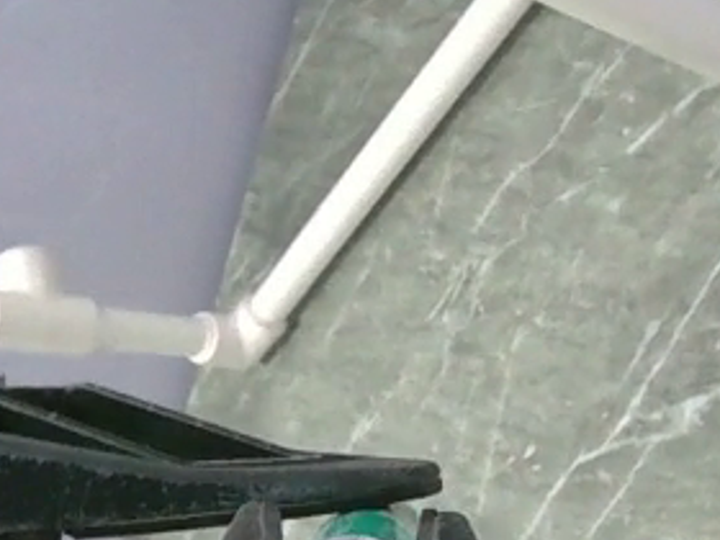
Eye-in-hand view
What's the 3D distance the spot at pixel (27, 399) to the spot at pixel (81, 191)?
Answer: The distance from the spot at pixel (27, 399) to the spot at pixel (81, 191) is 54.9cm.
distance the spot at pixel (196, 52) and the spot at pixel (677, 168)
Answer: The straight-line distance between the spot at pixel (196, 52) and the spot at pixel (677, 168) is 36.6cm.
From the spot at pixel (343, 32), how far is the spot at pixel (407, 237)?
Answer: The segment joining the spot at pixel (343, 32) and the spot at pixel (407, 237) has a length of 15.9cm.
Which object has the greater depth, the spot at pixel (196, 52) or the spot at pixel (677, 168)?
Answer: In this photo, of the spot at pixel (196, 52) and the spot at pixel (677, 168), the more distant one is the spot at pixel (196, 52).
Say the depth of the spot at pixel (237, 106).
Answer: The camera depth at the spot at pixel (237, 106) is 79.0cm.
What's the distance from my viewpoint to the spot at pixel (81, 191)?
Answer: The spot at pixel (81, 191) sits 73.7cm from the camera.
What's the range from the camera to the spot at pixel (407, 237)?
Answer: The estimated depth of the spot at pixel (407, 237) from the camera is 65.2cm.
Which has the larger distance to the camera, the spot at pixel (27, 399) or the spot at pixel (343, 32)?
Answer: Checking the spot at pixel (27, 399) against the spot at pixel (343, 32), the farther from the camera turns out to be the spot at pixel (343, 32).
